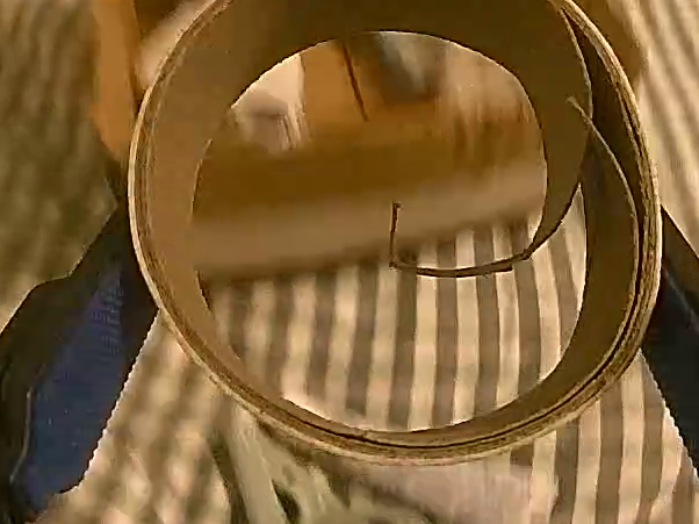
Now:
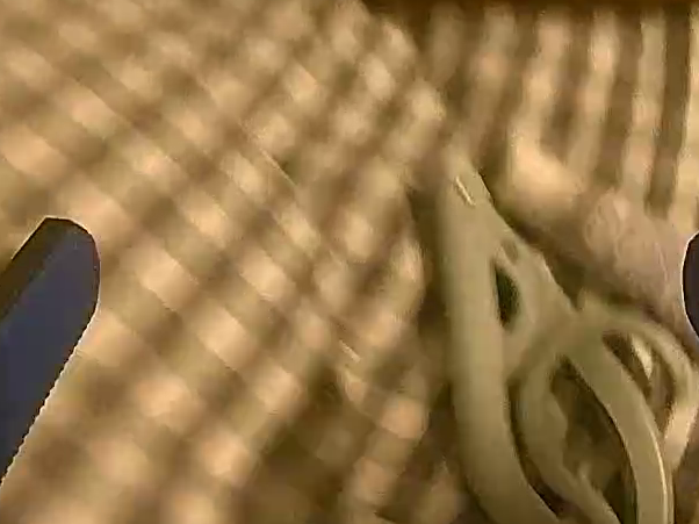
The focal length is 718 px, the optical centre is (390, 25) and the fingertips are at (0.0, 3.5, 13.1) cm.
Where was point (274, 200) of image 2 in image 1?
[117, 468]
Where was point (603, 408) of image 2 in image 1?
out of view
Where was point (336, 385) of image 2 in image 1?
out of view
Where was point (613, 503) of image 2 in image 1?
out of view
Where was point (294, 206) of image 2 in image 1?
[131, 467]
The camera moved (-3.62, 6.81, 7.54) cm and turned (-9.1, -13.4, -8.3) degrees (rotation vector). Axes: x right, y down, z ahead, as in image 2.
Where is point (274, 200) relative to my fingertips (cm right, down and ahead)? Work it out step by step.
In image 1: (117, 468)
Lens distortion: too large to triangulate
Depth ~ 18.0 cm
Right of the camera = (x - centre x) * depth / focal length = (274 - 390) * 18.0 / 718 = -2.9 cm
Down from the camera = (y - centre y) * depth / focal length = (200 - 25) * 18.0 / 718 = 4.4 cm
Offset = (right, down, depth) - fingertips = (-2.9, 4.4, 18.0) - (0.0, 3.5, 13.1) = (-2.9, 0.9, 4.9) cm
Between the fingers? no
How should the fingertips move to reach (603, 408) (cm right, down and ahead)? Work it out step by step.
In image 1: out of view, so can't triangulate
Depth ~ 16.8 cm
Right of the camera ~ 5.8 cm
Down from the camera ~ 10.4 cm
Offset = (right, down, depth) - fingertips = (5.8, 10.4, 16.8) - (0.0, 3.5, 13.1) = (5.8, 6.9, 3.7) cm
Between the fingers? no
